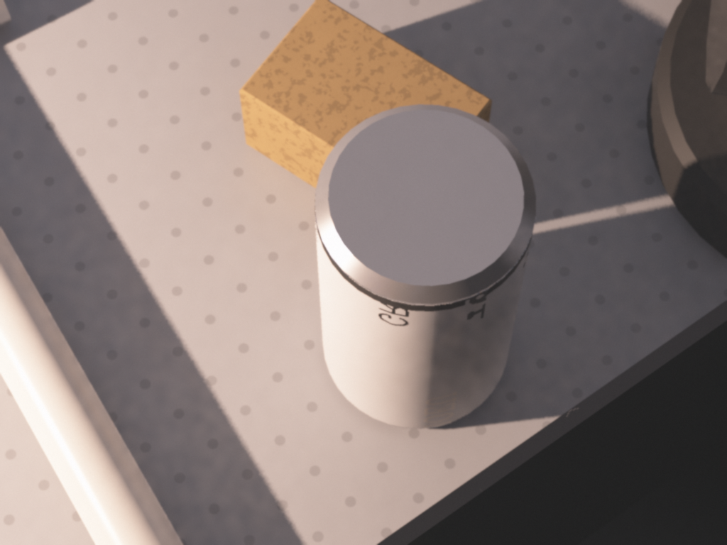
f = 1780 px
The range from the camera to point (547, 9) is 695 mm.
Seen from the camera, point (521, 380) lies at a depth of 634 mm.
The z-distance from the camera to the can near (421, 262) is 519 mm.
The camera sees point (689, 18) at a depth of 653 mm.
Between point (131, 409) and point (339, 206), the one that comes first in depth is point (339, 206).
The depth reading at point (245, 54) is 687 mm.
